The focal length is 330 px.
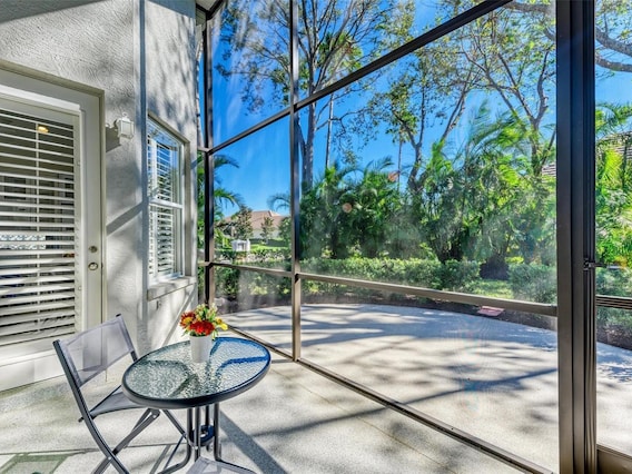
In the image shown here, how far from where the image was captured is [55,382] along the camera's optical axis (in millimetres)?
2628

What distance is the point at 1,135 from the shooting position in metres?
2.40

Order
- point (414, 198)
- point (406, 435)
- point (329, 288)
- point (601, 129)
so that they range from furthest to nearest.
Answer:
point (329, 288)
point (414, 198)
point (406, 435)
point (601, 129)

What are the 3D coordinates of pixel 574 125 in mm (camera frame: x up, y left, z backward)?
(559, -1287, -1701)

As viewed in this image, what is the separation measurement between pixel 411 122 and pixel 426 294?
4.54 feet

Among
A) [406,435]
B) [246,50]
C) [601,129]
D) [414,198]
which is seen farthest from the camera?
[246,50]

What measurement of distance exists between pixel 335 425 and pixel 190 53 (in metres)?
4.60

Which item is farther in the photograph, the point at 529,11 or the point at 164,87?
the point at 164,87

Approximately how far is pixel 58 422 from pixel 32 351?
0.67 metres

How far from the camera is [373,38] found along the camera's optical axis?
2974mm

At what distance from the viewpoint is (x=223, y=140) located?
467 centimetres

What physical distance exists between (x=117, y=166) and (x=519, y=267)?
3.29 meters

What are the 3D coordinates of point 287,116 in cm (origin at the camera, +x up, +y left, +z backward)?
(131, 32, -355)

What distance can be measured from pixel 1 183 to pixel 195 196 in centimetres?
209

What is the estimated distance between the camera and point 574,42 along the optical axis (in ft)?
5.56

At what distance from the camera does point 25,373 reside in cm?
250

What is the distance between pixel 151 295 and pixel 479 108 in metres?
3.27

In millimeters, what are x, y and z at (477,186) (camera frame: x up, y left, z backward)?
(344, -1093, -2282)

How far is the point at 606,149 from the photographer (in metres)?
1.67

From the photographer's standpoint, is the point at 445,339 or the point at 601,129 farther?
the point at 445,339

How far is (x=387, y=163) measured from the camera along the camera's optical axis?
291 centimetres

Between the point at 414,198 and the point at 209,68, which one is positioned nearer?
the point at 414,198

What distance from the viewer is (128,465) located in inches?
72.9
